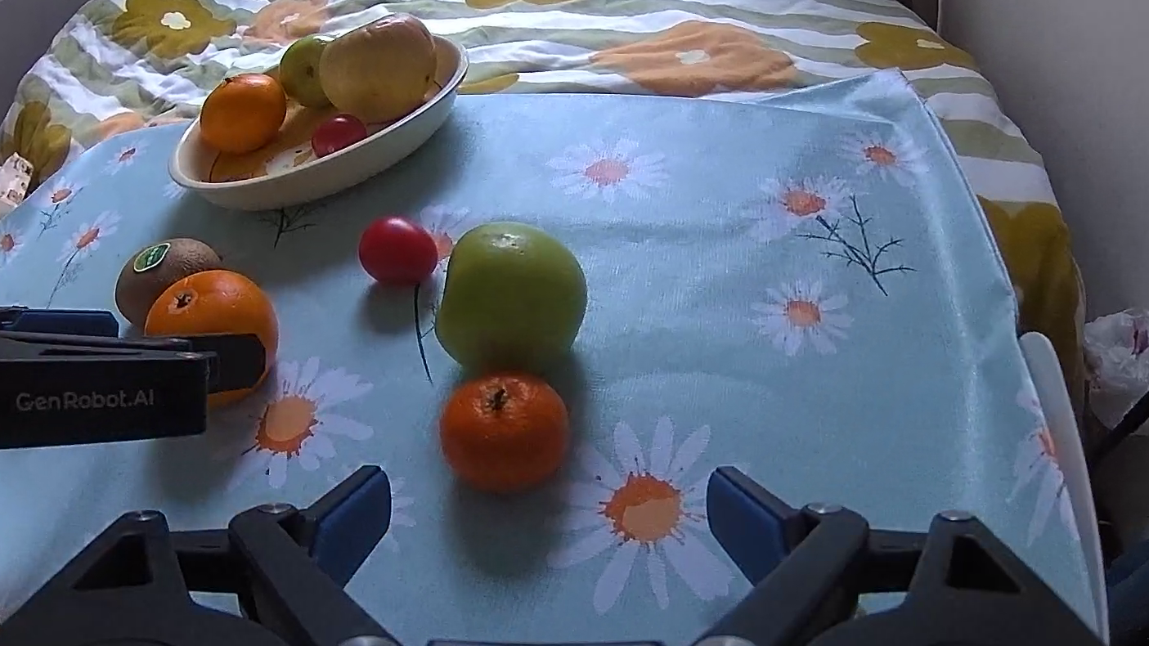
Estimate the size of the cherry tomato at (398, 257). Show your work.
Physical size ≈ 2.9 cm
Opposite edges: (398, 217), (398, 284)
Size in the image = 284 - 217 = 67 px
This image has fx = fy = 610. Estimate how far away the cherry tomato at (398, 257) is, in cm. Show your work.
Distance from the camera = focal length · physical size / size in the image = 610 · 2.9 / 67 = 26.4 cm
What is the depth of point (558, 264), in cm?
19.4
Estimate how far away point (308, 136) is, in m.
0.37
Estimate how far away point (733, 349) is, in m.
0.22
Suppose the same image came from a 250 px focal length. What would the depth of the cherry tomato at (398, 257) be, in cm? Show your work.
Distance from the camera = focal length · physical size / size in the image = 250 · 2.9 / 67 = 10.8 cm
